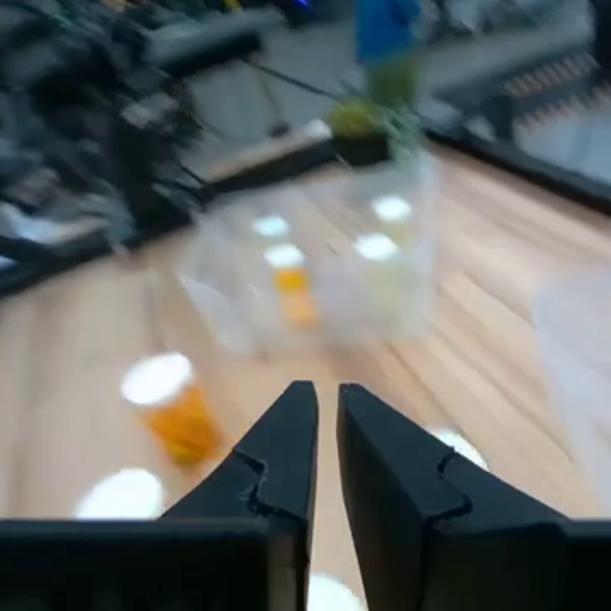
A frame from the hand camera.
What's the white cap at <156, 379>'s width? 4.3 centimeters
